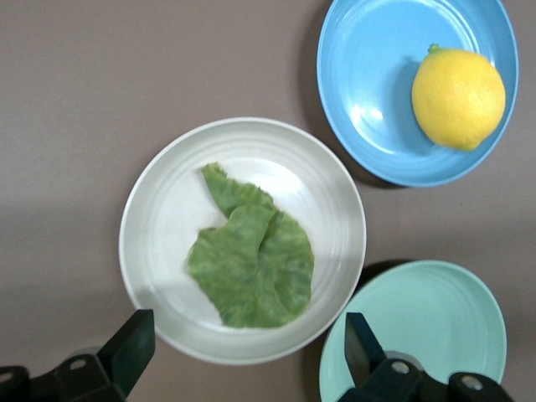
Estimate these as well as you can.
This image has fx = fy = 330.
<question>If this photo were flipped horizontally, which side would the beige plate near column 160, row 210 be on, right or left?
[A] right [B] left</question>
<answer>A</answer>
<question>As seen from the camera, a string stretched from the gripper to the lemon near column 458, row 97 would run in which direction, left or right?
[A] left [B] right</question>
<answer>B</answer>
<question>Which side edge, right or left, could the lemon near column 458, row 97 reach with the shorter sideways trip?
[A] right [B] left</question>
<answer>A</answer>
